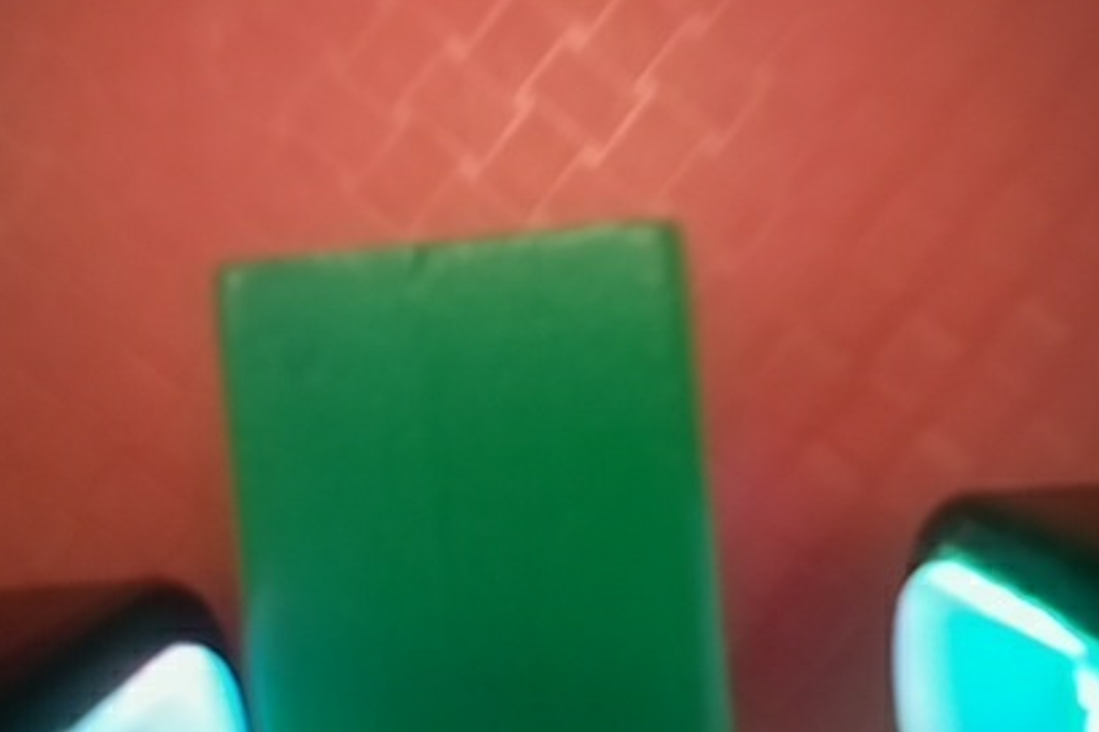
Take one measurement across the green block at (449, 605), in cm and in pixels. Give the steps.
Real size ≈ 2.9 cm
Endpoints: (248, 624), (715, 582)
Size in pixels = √((715 - 248)² + (624 - 582)²) = 469 px
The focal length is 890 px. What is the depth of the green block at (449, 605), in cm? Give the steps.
Depth = focal length × real size / size in pixels = 890 × 2.9 / 469 = 5.5 cm
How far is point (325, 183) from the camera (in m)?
0.083
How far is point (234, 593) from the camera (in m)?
0.081
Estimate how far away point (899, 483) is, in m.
0.085
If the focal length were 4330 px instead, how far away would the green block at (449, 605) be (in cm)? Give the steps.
Depth = focal length × real size / size in pixels = 4330 × 2.9 / 469 = 26.8 cm
